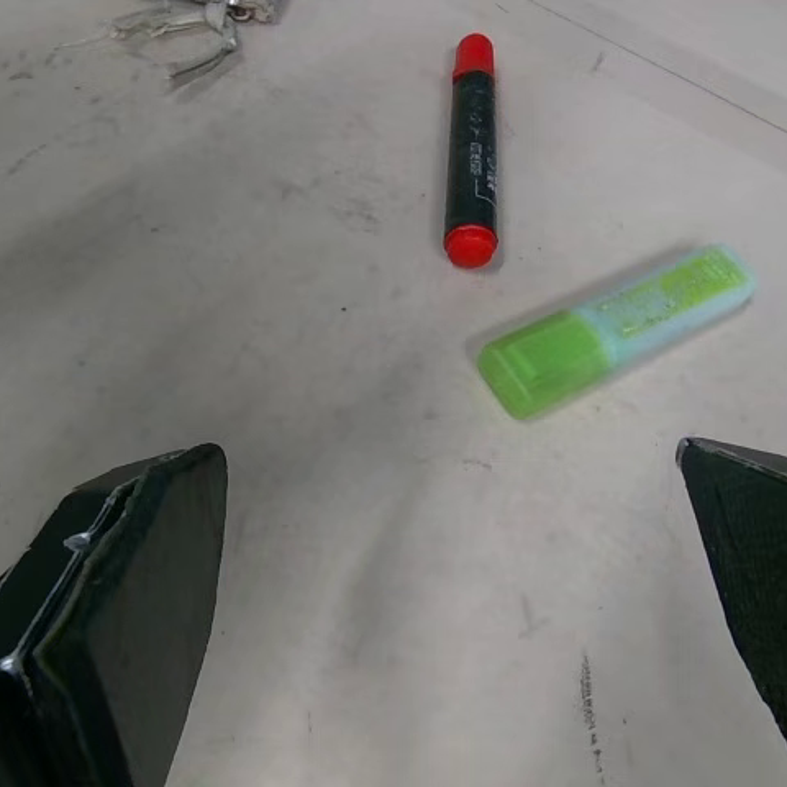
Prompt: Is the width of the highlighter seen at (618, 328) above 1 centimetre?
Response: yes

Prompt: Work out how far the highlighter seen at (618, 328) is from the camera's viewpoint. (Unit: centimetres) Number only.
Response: 20.5

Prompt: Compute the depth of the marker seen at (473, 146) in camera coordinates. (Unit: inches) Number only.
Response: 9.3

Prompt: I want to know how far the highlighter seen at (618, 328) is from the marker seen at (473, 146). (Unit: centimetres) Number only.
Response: 8.6

